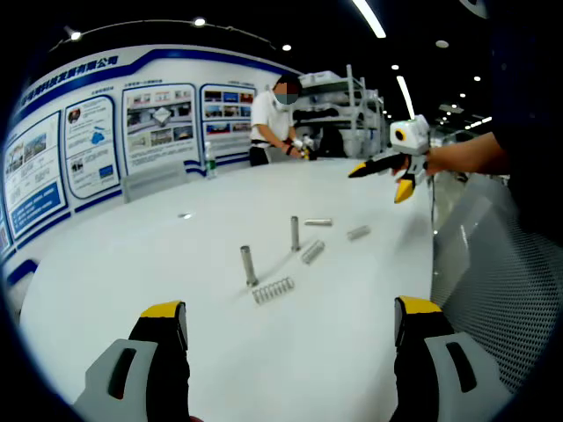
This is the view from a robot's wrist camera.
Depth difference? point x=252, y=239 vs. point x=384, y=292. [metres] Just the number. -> 0.15
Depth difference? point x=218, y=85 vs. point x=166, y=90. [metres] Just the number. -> 0.46
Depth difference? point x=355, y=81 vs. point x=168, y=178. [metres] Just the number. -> 0.94
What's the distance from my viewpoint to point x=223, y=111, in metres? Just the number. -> 2.10
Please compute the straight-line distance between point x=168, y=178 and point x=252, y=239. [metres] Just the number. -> 0.88
